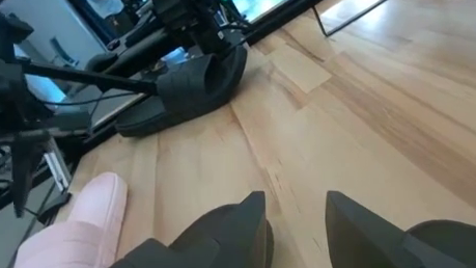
If the arm is centered on the black slide at (198, 86) and needs to be centered on the pink slide at (71, 249), does it move left or right in the camera view? Answer: left
Rotate the picture 270 degrees clockwise. Does the black slide at (198, 86) end up above or below the pink slide at (71, 249)? Answer: above
